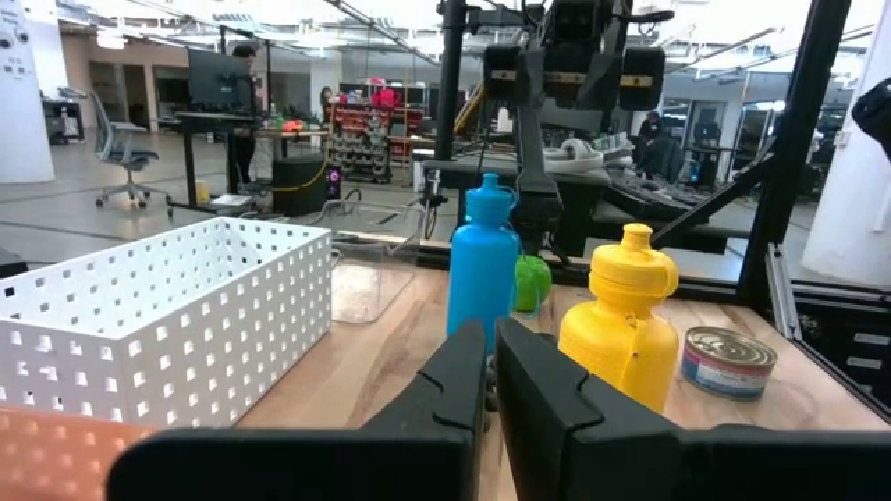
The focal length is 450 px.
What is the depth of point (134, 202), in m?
4.489
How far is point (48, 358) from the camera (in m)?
0.255
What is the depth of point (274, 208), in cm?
456.2
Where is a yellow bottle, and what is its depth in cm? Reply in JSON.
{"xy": [620, 341], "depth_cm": 26.2}
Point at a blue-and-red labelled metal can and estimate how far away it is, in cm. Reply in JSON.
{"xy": [728, 362], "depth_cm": 44.6}
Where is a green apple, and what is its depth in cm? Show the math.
Location: (533, 272)
Opposite edges: (533, 256), (533, 311)
Apparent size = 311 - 256 = 55 px
True size ≈ 7.5 cm
Distance from the camera = focal length · true size / apparent size = 450 · 7.5 / 55 = 61.4 cm
